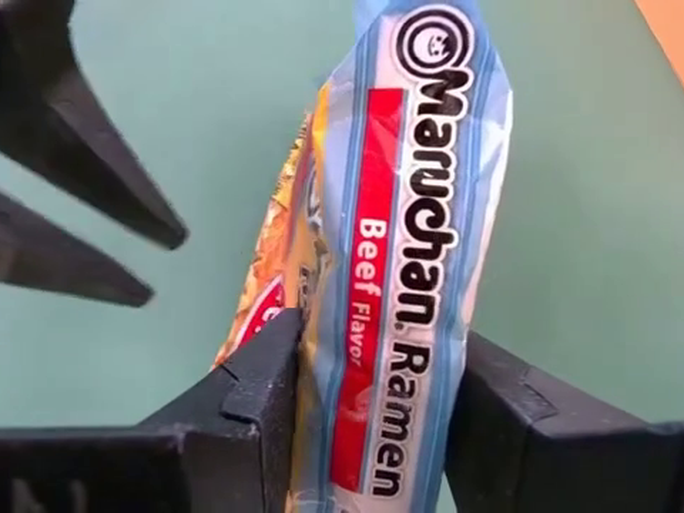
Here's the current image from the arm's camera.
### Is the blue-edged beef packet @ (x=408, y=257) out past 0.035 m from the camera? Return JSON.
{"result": true}

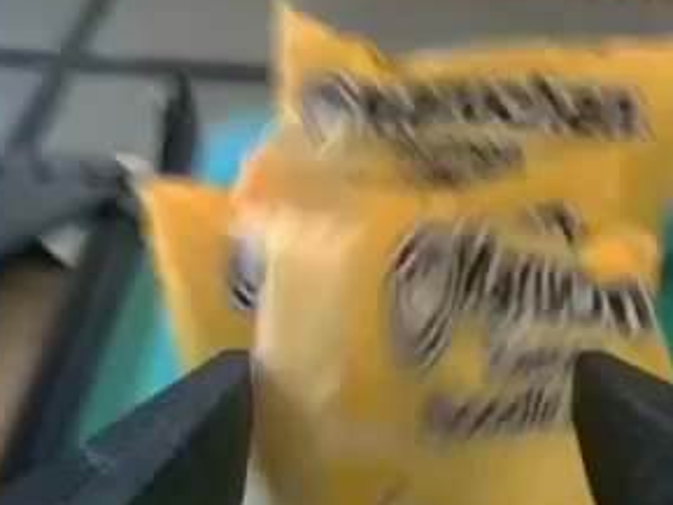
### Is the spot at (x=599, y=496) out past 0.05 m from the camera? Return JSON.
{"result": true}

